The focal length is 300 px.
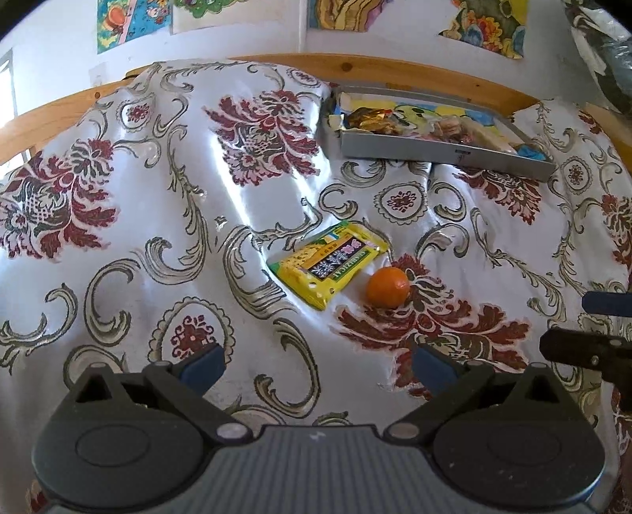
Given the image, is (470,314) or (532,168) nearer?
(470,314)

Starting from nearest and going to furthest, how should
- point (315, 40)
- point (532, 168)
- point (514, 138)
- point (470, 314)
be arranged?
point (470, 314)
point (532, 168)
point (514, 138)
point (315, 40)

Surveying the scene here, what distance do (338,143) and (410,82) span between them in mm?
280

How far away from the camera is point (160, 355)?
172 mm

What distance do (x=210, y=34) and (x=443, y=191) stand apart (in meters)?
0.600

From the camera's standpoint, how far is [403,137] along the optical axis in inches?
13.22

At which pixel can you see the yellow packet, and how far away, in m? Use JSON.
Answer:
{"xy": [331, 263], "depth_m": 0.251}

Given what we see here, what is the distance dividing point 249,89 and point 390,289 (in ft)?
1.122

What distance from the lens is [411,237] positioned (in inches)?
11.23

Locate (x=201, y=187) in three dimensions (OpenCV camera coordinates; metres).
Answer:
(-0.109, -0.081, 0.247)

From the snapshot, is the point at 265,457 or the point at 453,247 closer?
the point at 265,457

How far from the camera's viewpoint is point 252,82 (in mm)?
358

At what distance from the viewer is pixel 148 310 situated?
191 mm

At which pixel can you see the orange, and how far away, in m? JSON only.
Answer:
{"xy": [386, 286], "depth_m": 0.240}

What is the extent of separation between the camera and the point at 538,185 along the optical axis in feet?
1.134

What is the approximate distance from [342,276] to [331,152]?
0.717 ft

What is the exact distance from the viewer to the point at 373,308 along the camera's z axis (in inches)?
9.75

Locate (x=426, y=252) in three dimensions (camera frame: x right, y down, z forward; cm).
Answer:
(11.0, -2.3, 28.9)

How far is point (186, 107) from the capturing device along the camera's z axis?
0.287 meters
